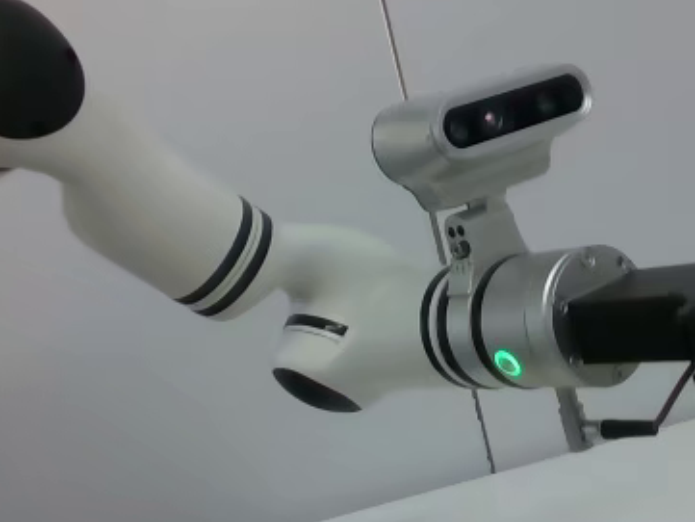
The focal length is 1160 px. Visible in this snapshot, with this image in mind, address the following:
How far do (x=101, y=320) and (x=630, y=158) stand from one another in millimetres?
409

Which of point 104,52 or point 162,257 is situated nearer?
point 162,257

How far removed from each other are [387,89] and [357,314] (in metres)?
0.325

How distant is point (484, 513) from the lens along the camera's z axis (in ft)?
2.536

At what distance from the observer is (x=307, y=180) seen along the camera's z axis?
863 millimetres

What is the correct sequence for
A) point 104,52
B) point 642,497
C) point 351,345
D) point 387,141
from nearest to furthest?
point 387,141
point 351,345
point 642,497
point 104,52

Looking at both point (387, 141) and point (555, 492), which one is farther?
point (555, 492)

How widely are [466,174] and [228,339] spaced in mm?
400

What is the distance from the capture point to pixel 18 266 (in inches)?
33.62

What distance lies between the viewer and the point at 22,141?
0.507 m

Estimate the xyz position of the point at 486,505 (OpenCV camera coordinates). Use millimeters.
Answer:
(95, 169, 792)

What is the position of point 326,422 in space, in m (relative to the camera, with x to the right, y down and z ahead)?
(-0.016, 0.121, 0.872)

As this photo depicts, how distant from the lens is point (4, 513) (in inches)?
33.96

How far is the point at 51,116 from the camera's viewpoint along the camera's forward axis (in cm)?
50.8

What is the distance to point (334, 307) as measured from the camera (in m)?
0.584

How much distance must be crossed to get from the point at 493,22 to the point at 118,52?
0.878ft

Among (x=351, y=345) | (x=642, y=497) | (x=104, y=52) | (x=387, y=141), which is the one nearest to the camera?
(x=387, y=141)

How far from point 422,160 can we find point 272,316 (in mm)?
389

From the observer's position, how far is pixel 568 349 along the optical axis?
479 mm

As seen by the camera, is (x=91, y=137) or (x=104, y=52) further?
(x=104, y=52)

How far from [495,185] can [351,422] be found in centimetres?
39.3

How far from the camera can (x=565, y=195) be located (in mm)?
877

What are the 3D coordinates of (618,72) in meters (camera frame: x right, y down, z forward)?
(0.204, -0.142, 0.874)
